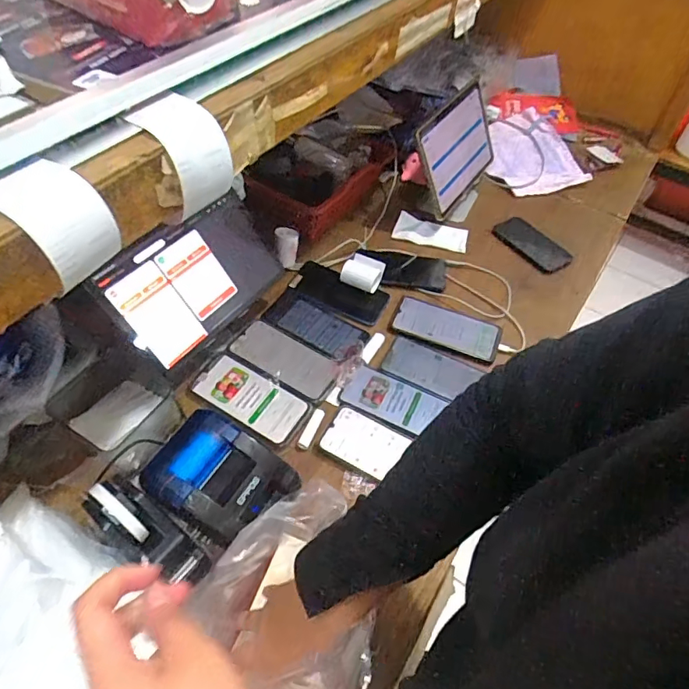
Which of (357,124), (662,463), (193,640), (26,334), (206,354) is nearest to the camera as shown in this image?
(193,640)

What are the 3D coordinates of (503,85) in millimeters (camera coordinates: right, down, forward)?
(398, -648, 1255)

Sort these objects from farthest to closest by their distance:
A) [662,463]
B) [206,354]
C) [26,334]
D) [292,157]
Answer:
[292,157]
[206,354]
[26,334]
[662,463]

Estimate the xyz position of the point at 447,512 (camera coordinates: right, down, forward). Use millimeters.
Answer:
(82, 133, 398)

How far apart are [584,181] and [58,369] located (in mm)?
1061

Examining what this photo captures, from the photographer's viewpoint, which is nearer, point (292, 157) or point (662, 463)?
point (662, 463)

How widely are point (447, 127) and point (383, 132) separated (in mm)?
133

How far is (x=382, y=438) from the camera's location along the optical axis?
690 millimetres

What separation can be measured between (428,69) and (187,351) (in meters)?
0.882

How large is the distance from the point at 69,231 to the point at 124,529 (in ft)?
1.112

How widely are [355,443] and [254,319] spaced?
0.250m

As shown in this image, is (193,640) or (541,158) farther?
(541,158)

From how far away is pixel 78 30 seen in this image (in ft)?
1.667

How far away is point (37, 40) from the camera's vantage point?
48.8 centimetres

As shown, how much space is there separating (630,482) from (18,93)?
0.571m

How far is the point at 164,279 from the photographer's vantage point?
2.201 ft

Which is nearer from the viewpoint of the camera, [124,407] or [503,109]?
[124,407]

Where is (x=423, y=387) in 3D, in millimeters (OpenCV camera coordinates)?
(117, 64, 743)

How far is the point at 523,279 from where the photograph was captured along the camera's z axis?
926 millimetres

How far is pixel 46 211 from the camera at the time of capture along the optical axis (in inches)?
13.53

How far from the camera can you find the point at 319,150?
945mm

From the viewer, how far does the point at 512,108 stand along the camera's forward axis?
1.252m

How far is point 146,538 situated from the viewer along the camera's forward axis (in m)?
0.548
